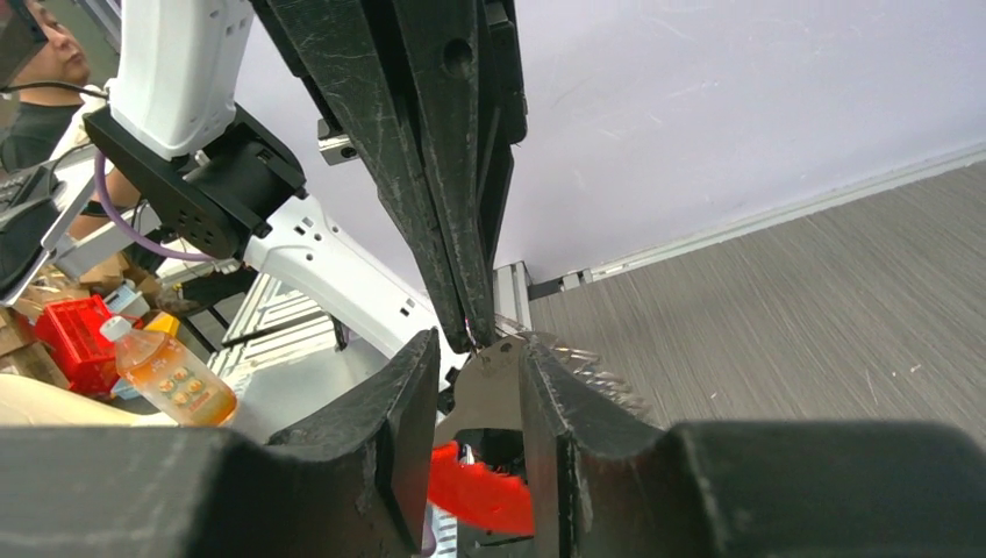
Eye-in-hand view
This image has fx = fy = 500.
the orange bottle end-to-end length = 20.0 centimeters
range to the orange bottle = 65.5 centimeters
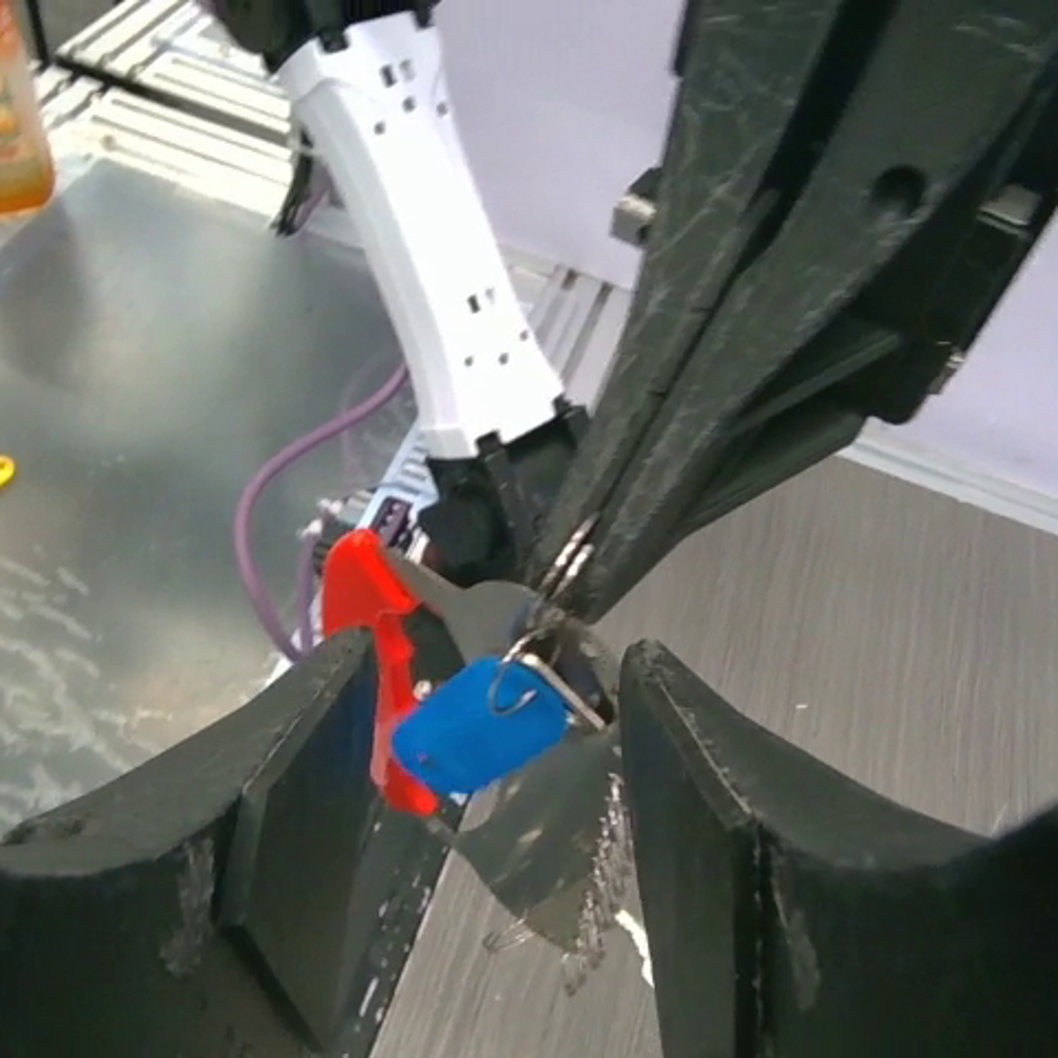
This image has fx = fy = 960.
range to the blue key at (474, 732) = 17.1 centimeters
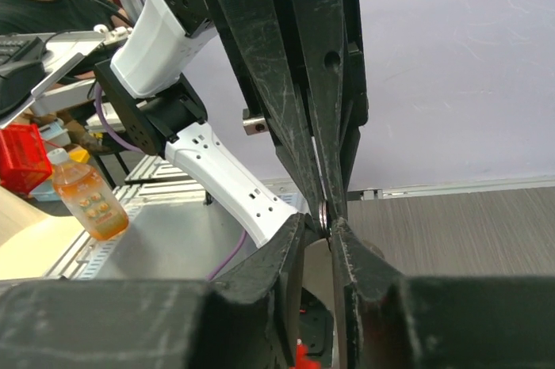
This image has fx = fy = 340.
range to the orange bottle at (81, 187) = 64.2 centimeters
